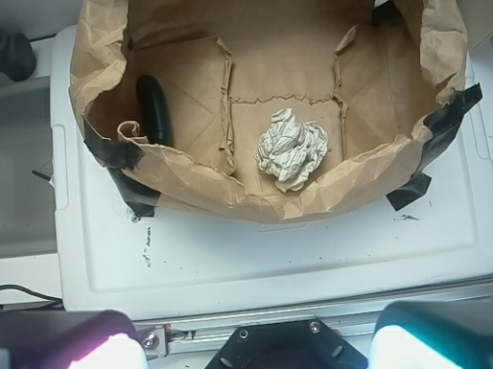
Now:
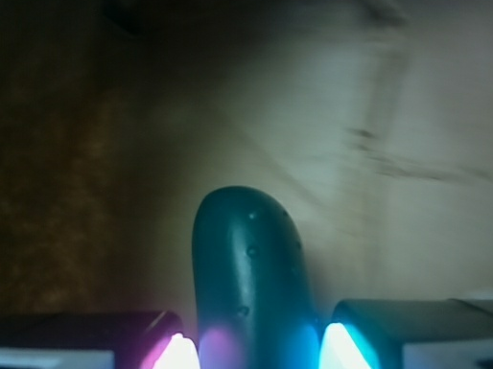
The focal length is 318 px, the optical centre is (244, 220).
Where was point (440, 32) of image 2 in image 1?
[246, 45]
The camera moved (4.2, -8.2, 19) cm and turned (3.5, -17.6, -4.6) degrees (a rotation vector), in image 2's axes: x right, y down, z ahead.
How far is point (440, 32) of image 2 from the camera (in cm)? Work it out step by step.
Match in image 1: (246, 45)
Lens distortion: too large to triangulate
Depth by eye ~ 9.1 cm
